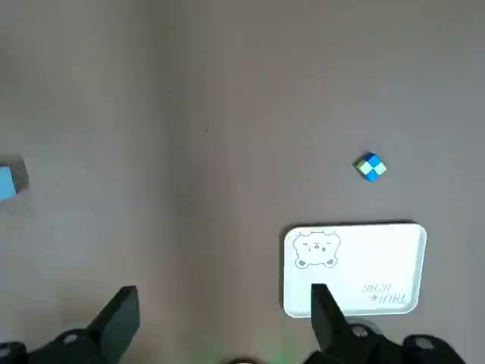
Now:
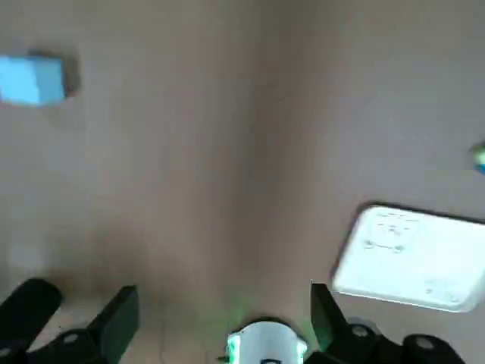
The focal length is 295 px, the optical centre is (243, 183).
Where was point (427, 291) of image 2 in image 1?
[372, 298]
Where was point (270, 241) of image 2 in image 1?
[215, 281]
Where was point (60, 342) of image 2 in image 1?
on the gripper
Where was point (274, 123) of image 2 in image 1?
[187, 178]
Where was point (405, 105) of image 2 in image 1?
[283, 141]
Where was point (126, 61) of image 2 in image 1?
[61, 156]
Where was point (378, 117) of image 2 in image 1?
[266, 154]
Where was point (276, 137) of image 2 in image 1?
[191, 189]
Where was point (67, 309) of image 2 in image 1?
out of view
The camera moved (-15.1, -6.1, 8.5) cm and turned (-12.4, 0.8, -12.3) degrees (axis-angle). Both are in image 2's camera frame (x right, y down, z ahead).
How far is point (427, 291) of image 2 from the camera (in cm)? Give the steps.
Same point in image 1: (372, 298)
Lens distortion: small
Without the rotation = (372, 298) rotated by (12.4, -0.8, 12.3) degrees = (340, 251)
Parallax in x = 340 - 427 = -87 px
Pixels from centre = 340 - 243 = 97 px
Depth = (focal length * move right - pixels from centre * move ahead) / parallax = (295 * (-15.1) - 97 * 8.5) / (-87) = (-4454.5 - 824.5) / (-87) = -5279 / (-87) = 60.7 cm
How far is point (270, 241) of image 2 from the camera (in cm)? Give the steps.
Same point in image 1: (215, 281)
Lens distortion: small
Without the rotation = (215, 281) rotated by (12.4, -0.8, 12.3) degrees = (199, 206)
Parallax in x = 199 - 270 = -71 px
Pixels from centre = 199 - 243 = -44 px
Depth = (focal length * move right - pixels from centre * move ahead) / parallax = (295 * (-15.1) - (-44) * 8.5) / (-71) = (-4454.5 - (-374)) / (-71) = -4080.5 / (-71) = 57.5 cm
